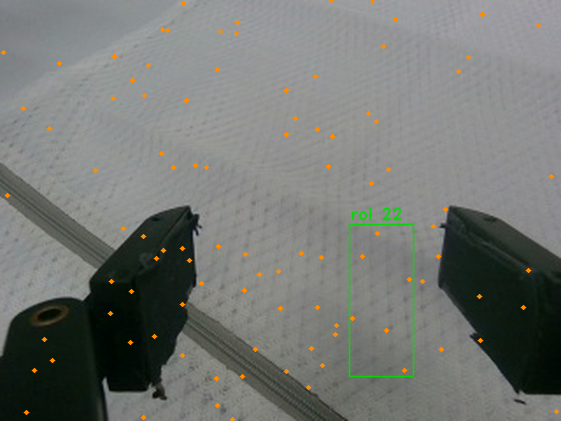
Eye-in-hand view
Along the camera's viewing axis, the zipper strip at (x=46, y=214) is 8 inches out.
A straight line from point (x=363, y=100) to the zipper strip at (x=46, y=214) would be 7 inches long.
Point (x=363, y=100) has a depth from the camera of 9 inches.
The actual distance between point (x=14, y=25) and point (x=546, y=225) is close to 15 inches.
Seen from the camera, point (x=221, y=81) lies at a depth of 10 inches.
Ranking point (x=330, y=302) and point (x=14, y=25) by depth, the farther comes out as point (x=14, y=25).
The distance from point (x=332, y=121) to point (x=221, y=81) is 3 inches.
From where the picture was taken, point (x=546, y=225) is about 7 inches away.
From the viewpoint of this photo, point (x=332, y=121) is 9 inches away.
